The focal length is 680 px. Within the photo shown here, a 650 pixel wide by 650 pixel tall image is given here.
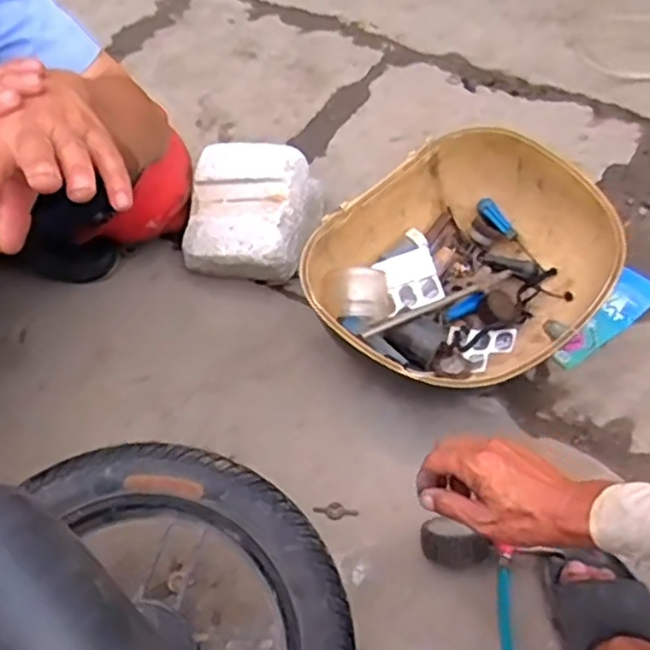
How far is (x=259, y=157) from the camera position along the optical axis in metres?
0.994

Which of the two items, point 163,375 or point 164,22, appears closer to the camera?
point 163,375

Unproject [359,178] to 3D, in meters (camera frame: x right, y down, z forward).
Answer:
(0.059, -0.250, 1.162)

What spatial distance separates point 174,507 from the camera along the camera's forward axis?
23.66 inches

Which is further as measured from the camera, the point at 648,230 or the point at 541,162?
the point at 648,230

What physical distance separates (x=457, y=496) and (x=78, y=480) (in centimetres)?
32.9

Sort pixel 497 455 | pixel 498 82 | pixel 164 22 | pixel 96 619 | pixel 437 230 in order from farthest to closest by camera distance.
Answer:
pixel 164 22
pixel 498 82
pixel 437 230
pixel 497 455
pixel 96 619

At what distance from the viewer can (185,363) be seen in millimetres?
951

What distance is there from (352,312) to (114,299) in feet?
1.241

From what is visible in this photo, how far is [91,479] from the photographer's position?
0.592 metres

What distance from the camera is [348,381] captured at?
90.8 centimetres

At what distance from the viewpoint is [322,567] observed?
0.588 m

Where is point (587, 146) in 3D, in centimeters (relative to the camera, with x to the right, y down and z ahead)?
(44.0, -29.8, 114.0)

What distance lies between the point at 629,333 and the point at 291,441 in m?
0.490

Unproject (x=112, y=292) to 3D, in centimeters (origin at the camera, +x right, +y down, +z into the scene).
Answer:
(-32.2, -5.0, 103.2)

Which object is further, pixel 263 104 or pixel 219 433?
pixel 263 104

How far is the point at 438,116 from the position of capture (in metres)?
1.233

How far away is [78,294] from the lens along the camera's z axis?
103.2 centimetres

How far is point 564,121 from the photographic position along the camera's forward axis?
1.175 metres

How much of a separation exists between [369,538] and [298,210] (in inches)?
18.52

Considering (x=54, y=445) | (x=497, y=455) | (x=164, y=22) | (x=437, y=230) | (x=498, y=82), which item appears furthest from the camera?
(x=164, y=22)

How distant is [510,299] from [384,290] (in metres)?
0.185

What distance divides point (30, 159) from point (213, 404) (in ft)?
1.811
